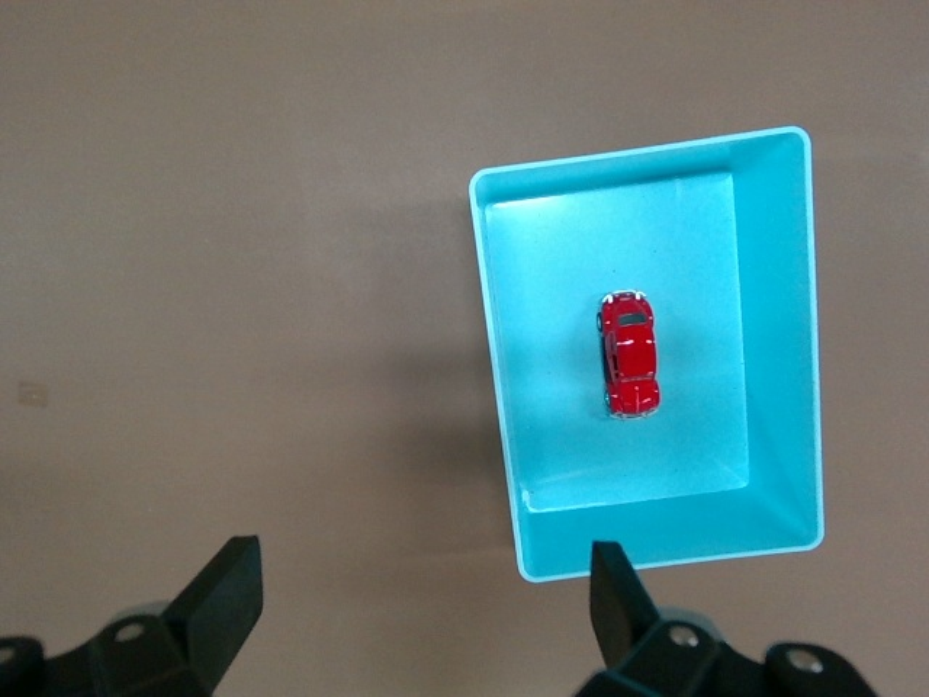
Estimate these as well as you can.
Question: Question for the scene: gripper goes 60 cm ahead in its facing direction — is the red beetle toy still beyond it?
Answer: No.

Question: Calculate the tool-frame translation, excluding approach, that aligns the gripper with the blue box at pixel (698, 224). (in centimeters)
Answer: 21.7 cm to the right / 13.2 cm up.

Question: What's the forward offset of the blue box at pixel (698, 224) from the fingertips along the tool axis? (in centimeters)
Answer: 34.4 cm.

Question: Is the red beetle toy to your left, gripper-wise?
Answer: No.

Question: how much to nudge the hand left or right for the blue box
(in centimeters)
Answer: 21.7 cm to the right.

